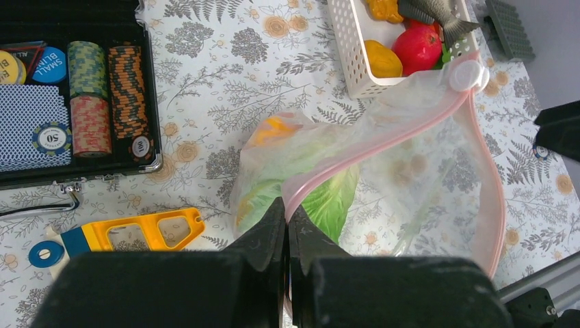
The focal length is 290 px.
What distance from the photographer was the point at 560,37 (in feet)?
1.86

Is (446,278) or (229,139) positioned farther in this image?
(229,139)

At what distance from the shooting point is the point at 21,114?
1.125ft

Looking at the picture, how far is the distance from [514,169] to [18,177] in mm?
754

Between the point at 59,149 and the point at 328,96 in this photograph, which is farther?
the point at 328,96

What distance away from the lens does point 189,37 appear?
1.444 ft

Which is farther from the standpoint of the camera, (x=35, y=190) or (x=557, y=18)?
(x=557, y=18)

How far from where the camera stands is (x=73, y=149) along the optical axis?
0.34m

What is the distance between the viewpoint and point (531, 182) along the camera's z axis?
550mm

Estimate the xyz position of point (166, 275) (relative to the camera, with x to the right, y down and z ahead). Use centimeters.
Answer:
(-1.4, 1.2, 3.3)

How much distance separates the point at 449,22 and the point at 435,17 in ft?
0.08

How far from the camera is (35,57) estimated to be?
14.37 inches

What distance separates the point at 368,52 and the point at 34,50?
44.5 centimetres

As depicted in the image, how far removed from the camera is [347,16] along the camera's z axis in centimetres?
45.1

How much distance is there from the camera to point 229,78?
0.44m

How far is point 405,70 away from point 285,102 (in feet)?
0.68

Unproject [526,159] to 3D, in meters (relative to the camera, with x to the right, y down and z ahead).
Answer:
(0.452, -0.015, 0.557)

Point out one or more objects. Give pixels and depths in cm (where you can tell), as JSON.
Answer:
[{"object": "round white slider", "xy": [468, 74]}, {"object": "black case", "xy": [150, 90], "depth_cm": 37.9}, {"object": "bag", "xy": [410, 157]}, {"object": "ruffled green leaf", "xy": [328, 205]}, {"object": "white perforated basket", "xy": [349, 61], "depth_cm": 46.0}]
